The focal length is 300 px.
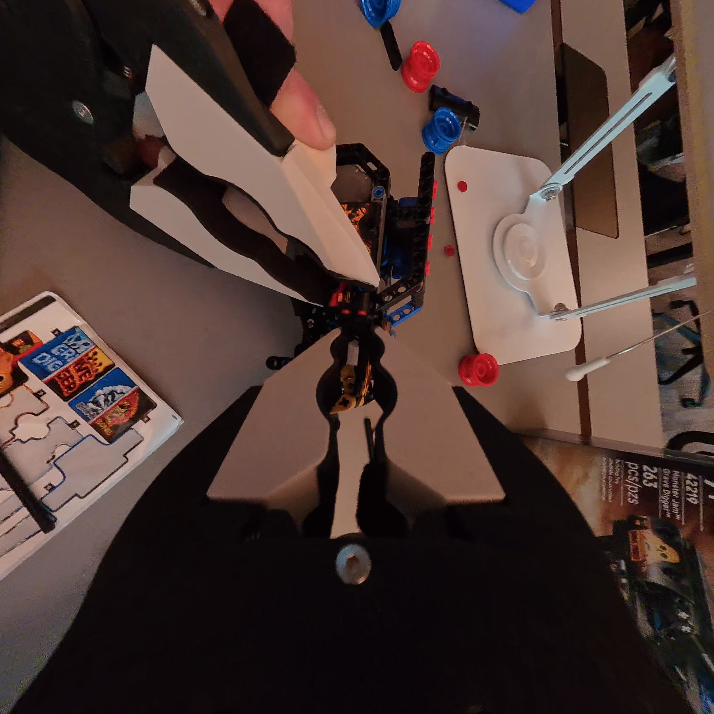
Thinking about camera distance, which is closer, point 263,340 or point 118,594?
point 118,594

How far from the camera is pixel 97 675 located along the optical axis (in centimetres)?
3.8

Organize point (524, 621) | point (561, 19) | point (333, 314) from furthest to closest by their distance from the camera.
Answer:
point (561, 19) > point (333, 314) > point (524, 621)

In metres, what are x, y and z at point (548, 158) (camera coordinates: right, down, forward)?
(0.234, -0.243, 0.366)

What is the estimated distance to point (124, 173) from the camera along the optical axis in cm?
11.8

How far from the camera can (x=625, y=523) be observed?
0.200 metres

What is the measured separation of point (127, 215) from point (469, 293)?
0.267 meters

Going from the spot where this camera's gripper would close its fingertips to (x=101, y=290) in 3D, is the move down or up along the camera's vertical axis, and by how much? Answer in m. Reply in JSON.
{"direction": "up", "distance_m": 0.026}

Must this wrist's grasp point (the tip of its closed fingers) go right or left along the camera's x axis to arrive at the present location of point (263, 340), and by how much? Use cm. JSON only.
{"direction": "left", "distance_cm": 6.8}

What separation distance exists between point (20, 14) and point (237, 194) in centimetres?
7.2

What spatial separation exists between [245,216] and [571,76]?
0.522m

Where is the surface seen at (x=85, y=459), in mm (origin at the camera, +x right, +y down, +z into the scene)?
(-156, 59, 172)

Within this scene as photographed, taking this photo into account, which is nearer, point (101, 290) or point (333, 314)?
point (333, 314)

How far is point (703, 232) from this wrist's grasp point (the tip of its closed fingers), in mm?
203

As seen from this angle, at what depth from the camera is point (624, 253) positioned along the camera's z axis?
1.361ft

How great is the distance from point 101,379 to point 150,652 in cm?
18.7

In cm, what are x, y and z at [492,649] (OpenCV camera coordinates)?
(1.9, 4.0, 4.1)

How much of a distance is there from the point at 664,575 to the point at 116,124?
0.348m

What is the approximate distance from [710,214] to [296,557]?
0.260m

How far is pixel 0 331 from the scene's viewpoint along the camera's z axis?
0.163 metres

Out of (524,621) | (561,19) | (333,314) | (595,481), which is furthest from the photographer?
(561,19)

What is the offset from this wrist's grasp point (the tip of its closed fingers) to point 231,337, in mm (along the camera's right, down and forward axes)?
(-88, 1, 57)

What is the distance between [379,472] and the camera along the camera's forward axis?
243mm

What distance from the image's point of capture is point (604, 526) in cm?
20.9

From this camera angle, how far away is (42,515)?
6.38 inches

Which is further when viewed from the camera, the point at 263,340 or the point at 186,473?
the point at 263,340

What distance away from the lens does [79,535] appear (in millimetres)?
169
